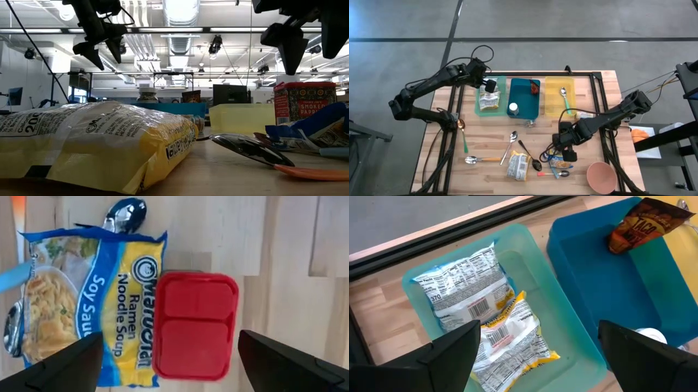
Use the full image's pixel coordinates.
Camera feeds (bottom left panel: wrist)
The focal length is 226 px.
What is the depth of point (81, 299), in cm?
17.0
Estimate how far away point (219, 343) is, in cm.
13.3
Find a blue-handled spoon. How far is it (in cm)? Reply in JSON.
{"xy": [12, 313], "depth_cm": 20.0}
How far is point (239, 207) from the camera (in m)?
0.19
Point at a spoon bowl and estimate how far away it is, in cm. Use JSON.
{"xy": [126, 213], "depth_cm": 19.2}
